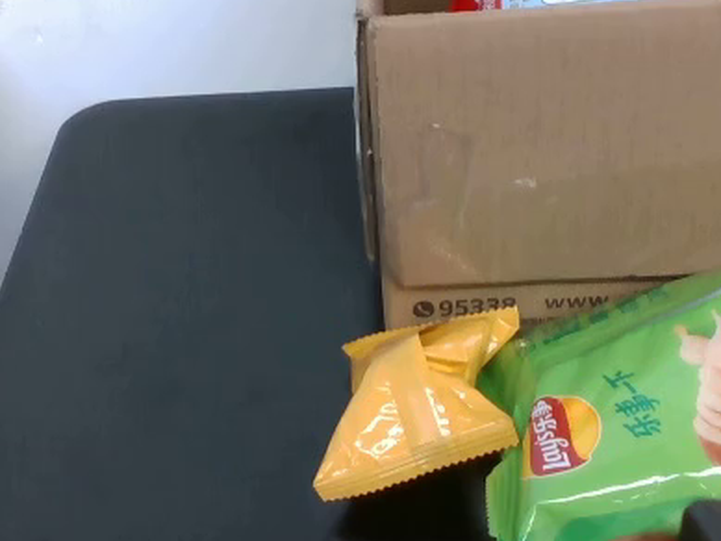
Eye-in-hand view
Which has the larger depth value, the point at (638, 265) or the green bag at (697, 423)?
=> the point at (638, 265)
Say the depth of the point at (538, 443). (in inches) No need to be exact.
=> approx. 14 inches
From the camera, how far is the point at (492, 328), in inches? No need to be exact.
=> approx. 17 inches
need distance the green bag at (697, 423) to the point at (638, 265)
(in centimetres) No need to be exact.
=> approx. 9 centimetres
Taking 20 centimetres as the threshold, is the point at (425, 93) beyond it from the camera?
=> yes
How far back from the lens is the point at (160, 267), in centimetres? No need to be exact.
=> approx. 50 centimetres
